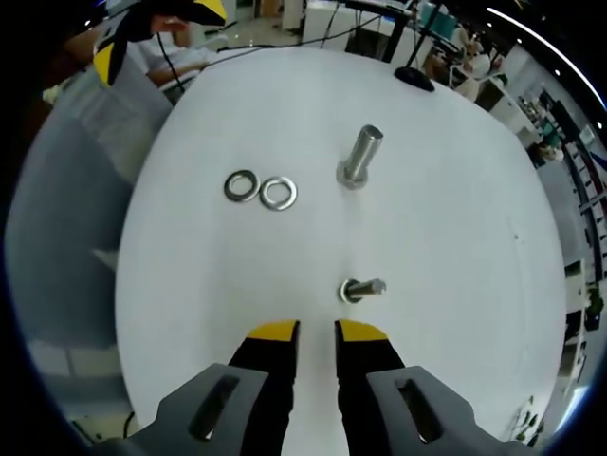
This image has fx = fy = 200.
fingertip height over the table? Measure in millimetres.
25 millimetres
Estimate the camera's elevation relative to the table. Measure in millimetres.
162 millimetres
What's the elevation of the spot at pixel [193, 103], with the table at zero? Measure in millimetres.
0 millimetres
